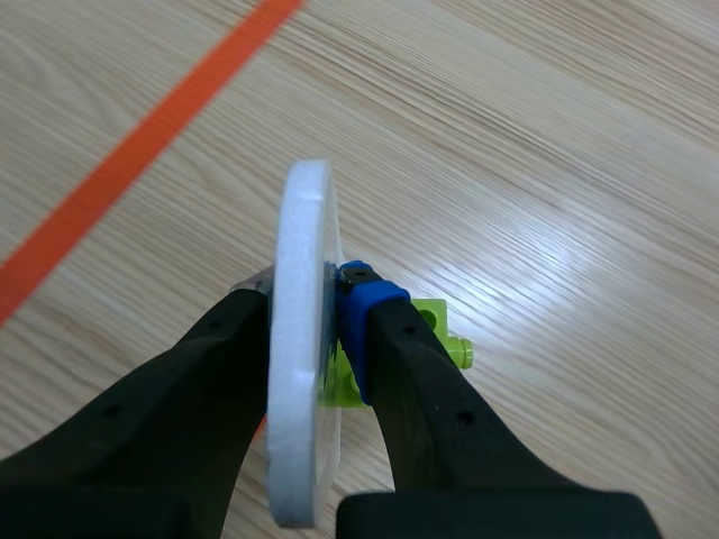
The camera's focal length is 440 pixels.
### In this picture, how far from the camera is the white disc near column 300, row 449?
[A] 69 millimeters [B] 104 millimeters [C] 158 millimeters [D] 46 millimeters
[A]

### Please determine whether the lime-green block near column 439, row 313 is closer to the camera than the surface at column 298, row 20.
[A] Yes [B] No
[A]

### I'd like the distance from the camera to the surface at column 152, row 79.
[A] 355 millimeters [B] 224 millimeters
[B]

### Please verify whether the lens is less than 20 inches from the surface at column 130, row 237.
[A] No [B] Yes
[B]

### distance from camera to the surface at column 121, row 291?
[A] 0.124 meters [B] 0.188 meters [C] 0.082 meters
[B]

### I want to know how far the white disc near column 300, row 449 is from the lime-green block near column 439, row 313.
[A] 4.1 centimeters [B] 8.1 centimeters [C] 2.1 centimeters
[B]

